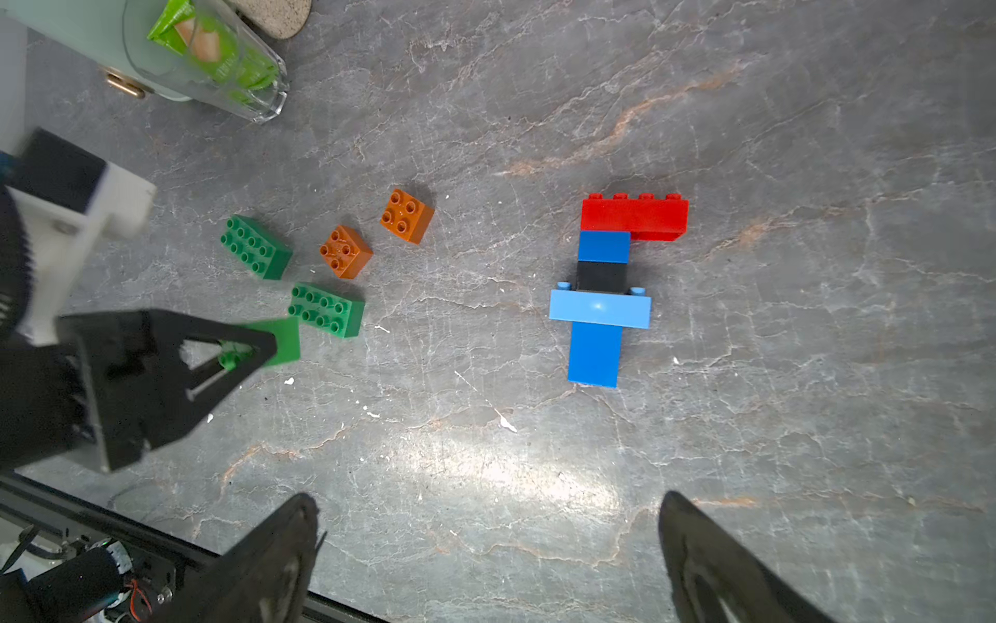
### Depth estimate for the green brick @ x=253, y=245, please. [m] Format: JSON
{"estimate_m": 0.327}

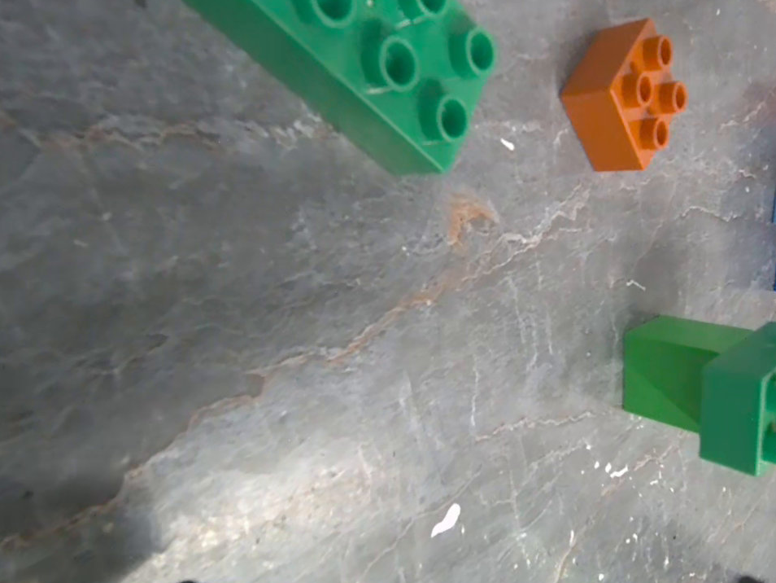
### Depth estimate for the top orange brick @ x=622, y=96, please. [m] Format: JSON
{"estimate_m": 0.164}

